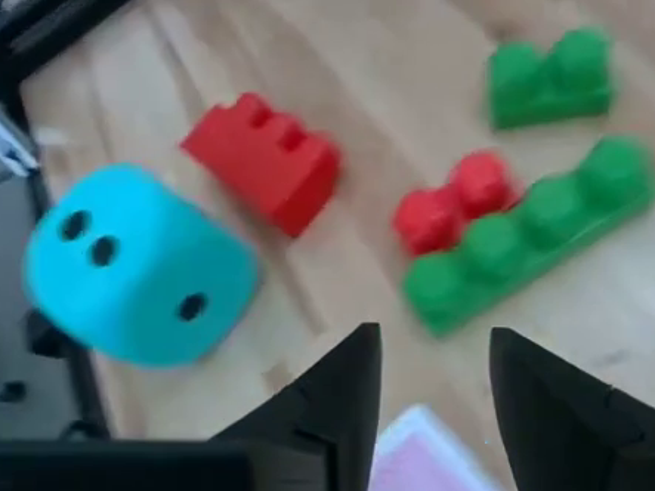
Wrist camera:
Compared with the jaws, the green brick at (519, 240) is off to the right.
Compared with the jaws, the die at (142, 277) is off to the left.
The estimated depth of the green brick at (519, 240) from the camera is 21.1 cm.
